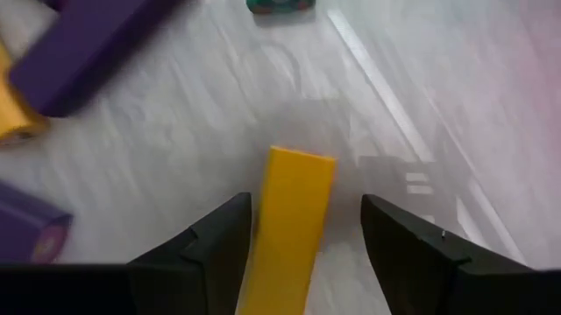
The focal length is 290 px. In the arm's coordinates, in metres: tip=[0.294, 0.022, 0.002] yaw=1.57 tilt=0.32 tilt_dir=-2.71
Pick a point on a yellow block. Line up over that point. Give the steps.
Yellow block: pixel (289, 219)
Spot straight below the gripper: (307, 207)
Gap right in the image ≈ -0.006 m
Gap up in the image ≈ -0.003 m
Image right, in the arm's axes = (cos(yaw), sin(yaw)) = (cos(1.57), sin(1.57)) = (0.001, 1.000)
Image up, in the arm's axes = (-sin(yaw), cos(yaw)) = (-1.000, 0.001)
Move = gap right × image right + gap up × image up = -0.006 × (0.001, 1.000) + (-0.003) × (-1.000, 0.001) = (0.003, -0.006) m
Target = tip + move = (0.294, 0.022) + (0.003, -0.006) = (0.297, 0.016) m
Distance to move = √(0.003² + (-0.006)²) = 0.007 m
Lined up already (within 0.02 m)? 0.007 < 0.02, so yes
